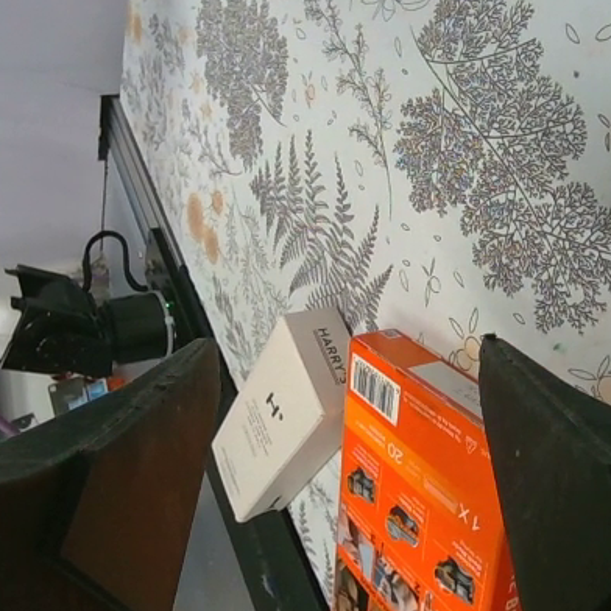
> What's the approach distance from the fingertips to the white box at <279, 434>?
about 6.0 cm
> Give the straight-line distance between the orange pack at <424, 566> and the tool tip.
about 13.5 cm
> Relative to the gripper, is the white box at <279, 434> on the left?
yep
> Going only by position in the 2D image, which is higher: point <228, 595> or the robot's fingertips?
the robot's fingertips
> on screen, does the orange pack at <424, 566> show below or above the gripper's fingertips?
below
